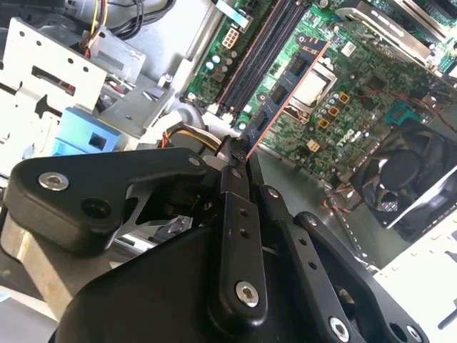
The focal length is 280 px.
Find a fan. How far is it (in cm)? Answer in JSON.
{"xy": [413, 158], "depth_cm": 26.8}
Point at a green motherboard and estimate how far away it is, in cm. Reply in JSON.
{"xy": [367, 91], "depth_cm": 33.5}
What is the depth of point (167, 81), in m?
0.33
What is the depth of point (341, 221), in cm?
32.7
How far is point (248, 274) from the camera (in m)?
0.07
